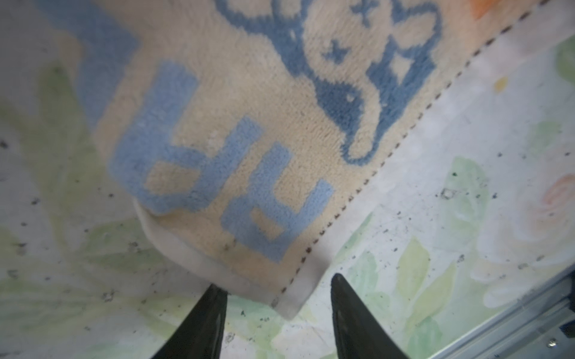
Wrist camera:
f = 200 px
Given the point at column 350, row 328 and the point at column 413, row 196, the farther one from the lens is the point at column 413, row 196.
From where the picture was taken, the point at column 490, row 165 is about four inches away.
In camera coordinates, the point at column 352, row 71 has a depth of three inches.
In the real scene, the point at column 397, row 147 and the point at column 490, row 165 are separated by two inches, point to point.
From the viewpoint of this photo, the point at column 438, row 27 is three inches away.
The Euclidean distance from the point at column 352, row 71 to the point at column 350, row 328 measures three inches.
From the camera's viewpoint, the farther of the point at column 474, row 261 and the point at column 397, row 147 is the point at column 474, row 261.
